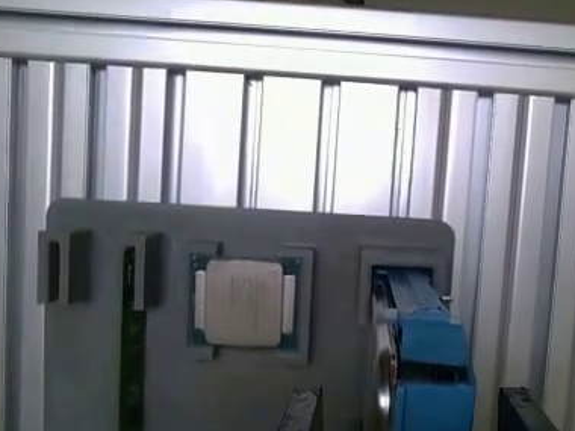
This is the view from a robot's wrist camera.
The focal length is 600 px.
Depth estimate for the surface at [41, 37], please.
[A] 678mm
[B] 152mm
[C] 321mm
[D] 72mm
[C]

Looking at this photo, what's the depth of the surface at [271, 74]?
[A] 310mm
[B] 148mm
[A]

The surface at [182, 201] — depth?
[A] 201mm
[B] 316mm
[B]

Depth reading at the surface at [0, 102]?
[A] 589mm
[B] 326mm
[B]

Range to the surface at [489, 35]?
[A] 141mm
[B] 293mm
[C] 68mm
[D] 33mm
[B]

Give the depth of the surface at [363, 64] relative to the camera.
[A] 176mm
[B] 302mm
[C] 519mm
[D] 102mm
[B]

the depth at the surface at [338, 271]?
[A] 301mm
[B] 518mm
[A]

